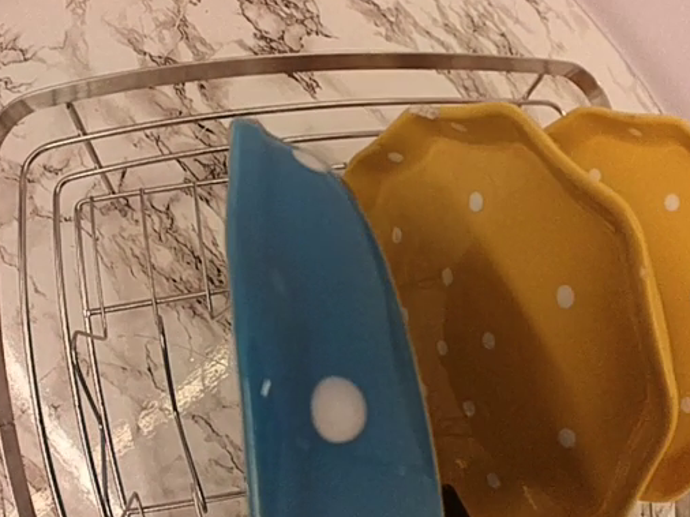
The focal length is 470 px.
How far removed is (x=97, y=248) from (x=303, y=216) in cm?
22.9

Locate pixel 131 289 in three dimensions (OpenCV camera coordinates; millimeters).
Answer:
(-125, 18, 256)

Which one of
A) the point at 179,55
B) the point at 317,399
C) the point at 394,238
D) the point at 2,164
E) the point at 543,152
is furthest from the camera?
the point at 179,55

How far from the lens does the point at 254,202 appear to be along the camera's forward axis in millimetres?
73

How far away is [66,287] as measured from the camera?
0.812ft

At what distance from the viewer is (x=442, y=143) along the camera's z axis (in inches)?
6.90

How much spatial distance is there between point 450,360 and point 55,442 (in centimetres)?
22.8

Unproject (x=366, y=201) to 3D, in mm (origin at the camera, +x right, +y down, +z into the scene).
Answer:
(10, -27, 224)

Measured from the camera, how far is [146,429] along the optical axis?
0.791 feet

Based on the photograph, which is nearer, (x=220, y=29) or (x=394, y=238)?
(x=394, y=238)

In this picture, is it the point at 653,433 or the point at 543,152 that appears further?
the point at 543,152

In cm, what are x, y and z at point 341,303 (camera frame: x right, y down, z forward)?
(-0.1, 0.7, 7.0)

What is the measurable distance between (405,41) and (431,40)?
0.076 ft

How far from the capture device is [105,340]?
247 millimetres

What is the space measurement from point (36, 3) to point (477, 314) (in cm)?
38.5

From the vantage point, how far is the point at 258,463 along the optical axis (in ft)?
0.181

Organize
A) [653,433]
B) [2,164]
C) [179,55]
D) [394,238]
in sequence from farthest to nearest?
[179,55]
[2,164]
[394,238]
[653,433]

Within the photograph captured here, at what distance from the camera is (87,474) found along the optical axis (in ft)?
0.743

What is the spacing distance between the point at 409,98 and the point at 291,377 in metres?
0.300

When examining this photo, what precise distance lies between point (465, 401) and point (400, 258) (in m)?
0.071

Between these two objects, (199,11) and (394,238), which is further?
(199,11)

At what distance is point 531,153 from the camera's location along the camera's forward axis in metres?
0.137

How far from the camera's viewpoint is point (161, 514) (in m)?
0.231
